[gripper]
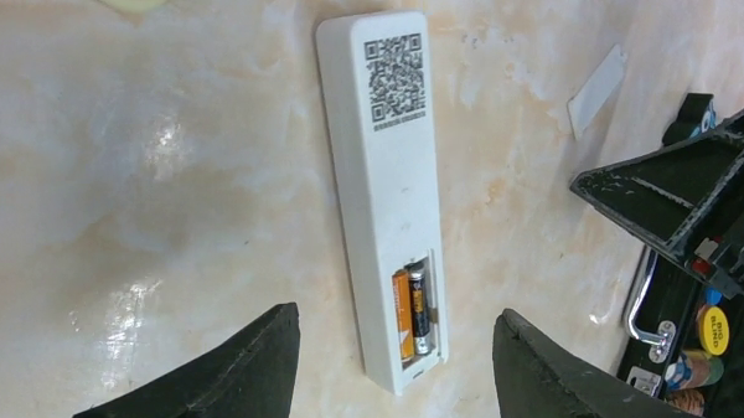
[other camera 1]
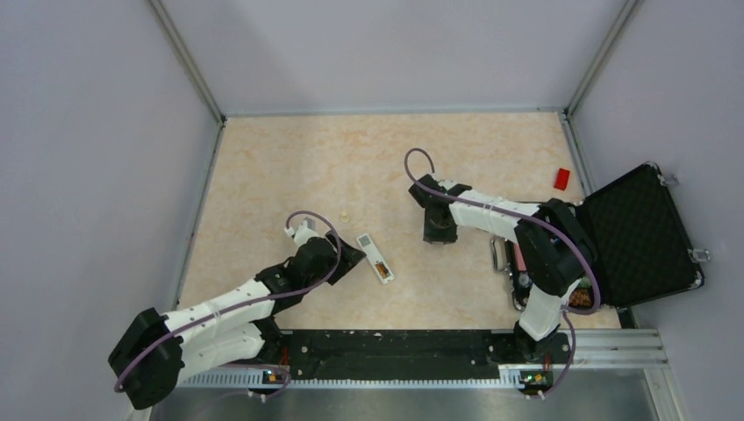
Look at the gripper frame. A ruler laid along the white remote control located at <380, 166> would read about 5.7 inches.
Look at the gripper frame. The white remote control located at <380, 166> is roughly 1.5 inches across.
